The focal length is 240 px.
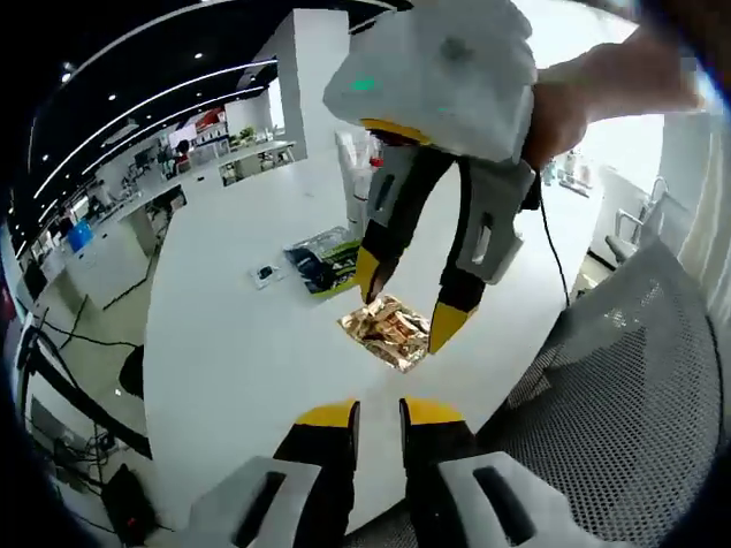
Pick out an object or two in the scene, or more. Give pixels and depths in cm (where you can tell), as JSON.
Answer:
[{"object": "pouch", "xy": [325, 256], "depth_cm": 37.2}, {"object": "gold packet", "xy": [388, 333]}, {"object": "white table", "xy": [227, 378], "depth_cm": 21.4}]

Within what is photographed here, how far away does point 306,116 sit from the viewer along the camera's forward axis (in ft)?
7.528

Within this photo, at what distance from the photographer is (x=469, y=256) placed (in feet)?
0.398

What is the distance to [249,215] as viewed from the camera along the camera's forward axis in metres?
0.563

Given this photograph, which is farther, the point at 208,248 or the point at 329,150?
the point at 329,150

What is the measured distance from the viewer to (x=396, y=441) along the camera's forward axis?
162mm

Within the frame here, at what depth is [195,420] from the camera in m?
0.169

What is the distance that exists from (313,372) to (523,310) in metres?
0.259

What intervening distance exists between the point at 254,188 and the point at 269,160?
12.847ft

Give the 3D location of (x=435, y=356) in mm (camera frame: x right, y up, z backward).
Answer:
(70, -81, -225)

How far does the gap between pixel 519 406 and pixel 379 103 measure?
250mm

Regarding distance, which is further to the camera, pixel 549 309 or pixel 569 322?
pixel 549 309

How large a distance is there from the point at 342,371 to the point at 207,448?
0.535 ft

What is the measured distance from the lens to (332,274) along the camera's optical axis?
1.095ft

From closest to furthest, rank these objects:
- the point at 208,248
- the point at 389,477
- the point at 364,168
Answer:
the point at 389,477, the point at 364,168, the point at 208,248

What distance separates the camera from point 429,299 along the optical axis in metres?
0.287

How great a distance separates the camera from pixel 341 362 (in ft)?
0.749

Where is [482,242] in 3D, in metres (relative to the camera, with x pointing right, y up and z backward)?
(0.061, 0.017, -0.117)
